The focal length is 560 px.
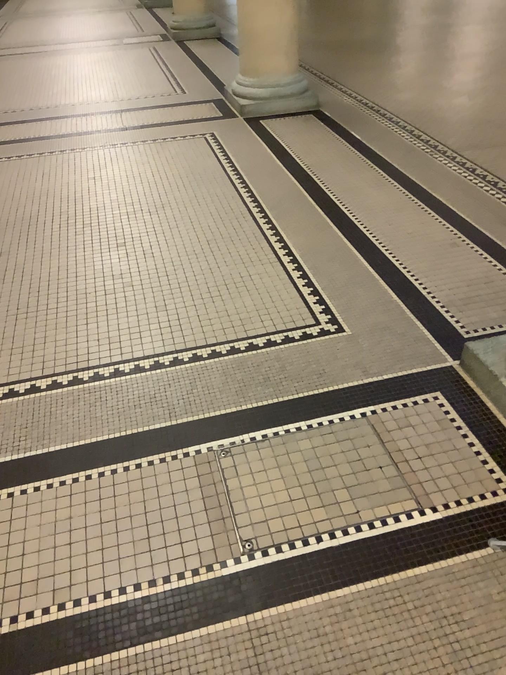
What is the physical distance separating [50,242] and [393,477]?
234 centimetres

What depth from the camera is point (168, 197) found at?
361 cm

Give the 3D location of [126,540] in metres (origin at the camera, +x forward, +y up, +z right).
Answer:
(1.61, -0.61, -0.36)

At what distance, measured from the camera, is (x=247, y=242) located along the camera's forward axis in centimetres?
306

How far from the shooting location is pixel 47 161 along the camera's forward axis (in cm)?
425

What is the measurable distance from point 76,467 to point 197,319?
2.97 ft

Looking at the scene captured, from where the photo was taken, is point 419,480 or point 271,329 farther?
point 271,329

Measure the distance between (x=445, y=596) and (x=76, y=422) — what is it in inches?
51.8

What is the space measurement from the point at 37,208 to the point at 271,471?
259cm

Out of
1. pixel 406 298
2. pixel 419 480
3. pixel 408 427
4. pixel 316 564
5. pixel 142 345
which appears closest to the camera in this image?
pixel 316 564

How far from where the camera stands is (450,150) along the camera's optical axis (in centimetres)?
410

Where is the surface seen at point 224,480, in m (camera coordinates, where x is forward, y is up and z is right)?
(1.78, -0.48, -0.09)

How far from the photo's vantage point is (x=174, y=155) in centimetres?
424

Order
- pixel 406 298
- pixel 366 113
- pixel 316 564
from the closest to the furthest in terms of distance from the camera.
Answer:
1. pixel 316 564
2. pixel 406 298
3. pixel 366 113

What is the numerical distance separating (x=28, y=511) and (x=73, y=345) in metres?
0.86

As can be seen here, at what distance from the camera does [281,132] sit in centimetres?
461

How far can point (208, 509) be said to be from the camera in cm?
169

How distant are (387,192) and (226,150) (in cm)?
138

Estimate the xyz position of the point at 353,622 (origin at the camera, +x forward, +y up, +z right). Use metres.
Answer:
(1.40, -0.73, 0.25)

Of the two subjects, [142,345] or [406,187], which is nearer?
[142,345]

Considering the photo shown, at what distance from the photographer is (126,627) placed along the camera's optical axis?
141 cm

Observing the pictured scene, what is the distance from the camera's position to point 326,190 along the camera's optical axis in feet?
11.8

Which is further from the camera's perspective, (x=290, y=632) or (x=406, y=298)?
(x=406, y=298)
